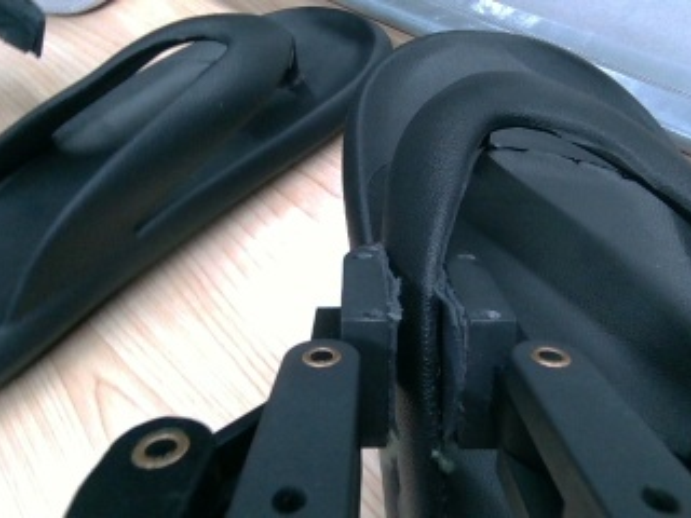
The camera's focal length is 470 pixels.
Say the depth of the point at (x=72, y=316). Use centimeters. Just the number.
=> 19.7
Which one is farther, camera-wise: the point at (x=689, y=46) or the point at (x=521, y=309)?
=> point at (x=689, y=46)
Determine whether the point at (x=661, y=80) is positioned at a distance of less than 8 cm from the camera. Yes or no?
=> No.
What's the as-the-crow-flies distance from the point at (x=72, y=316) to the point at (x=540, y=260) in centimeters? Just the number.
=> 18.2
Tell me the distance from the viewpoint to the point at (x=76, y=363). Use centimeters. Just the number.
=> 20.3
